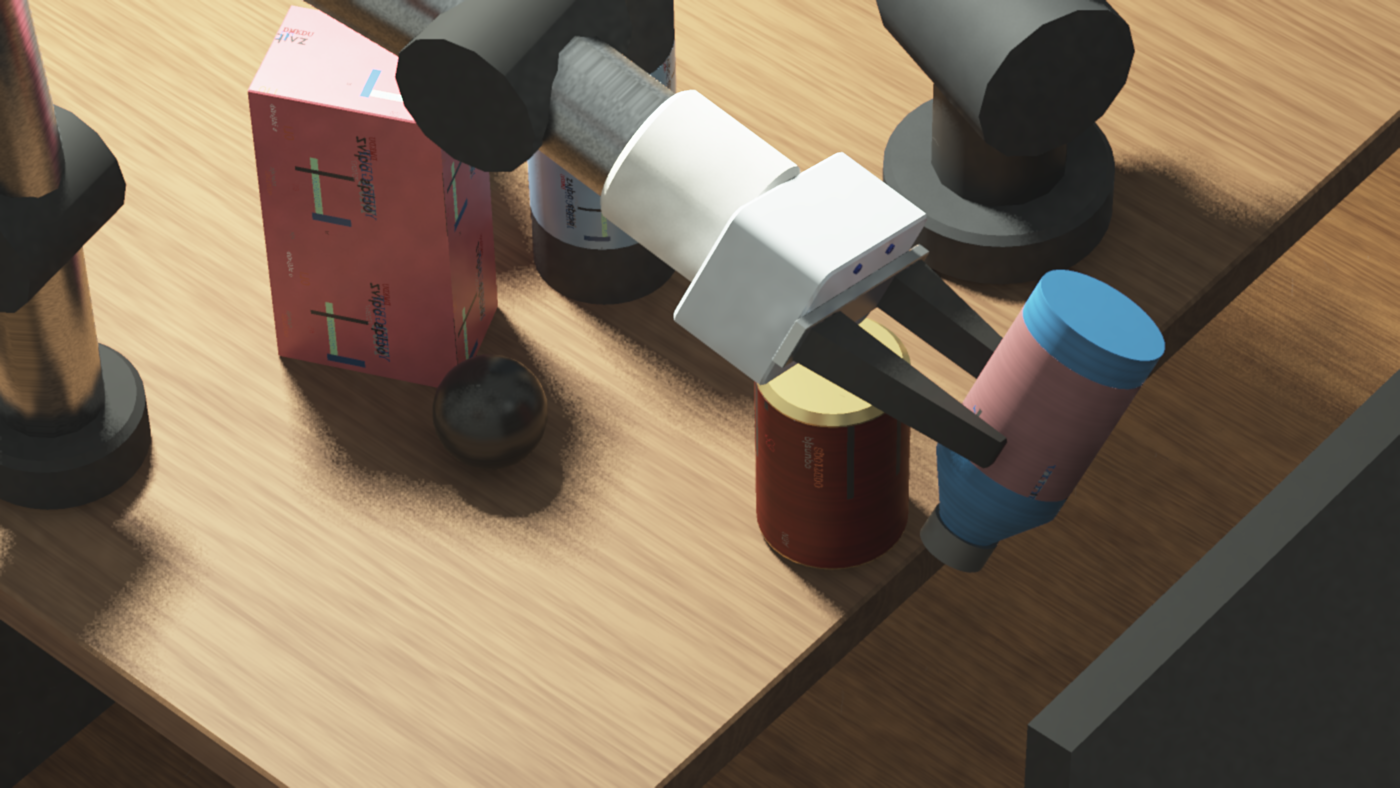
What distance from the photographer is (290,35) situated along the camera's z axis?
2.305 m

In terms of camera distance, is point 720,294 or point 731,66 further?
point 731,66

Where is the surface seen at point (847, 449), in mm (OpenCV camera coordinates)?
(69, 26, 2243)

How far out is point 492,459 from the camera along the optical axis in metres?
2.330

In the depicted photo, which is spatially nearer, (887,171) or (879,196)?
(879,196)

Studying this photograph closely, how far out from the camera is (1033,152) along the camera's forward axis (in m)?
2.382

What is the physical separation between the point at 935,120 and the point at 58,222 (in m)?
0.465

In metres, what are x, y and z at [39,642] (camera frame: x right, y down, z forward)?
(-0.320, 0.120, 2.319)

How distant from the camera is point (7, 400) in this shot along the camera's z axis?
2320mm

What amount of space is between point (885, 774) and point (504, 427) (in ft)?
2.968

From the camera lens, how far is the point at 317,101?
89.48 inches

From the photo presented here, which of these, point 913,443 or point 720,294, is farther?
point 913,443

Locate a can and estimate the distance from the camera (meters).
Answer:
[829, 468], 2.252 meters

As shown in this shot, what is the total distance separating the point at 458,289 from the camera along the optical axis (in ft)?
7.717

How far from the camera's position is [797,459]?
2.254 meters

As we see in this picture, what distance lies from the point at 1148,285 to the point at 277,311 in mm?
442

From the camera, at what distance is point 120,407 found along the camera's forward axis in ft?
7.689

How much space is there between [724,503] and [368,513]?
0.174m
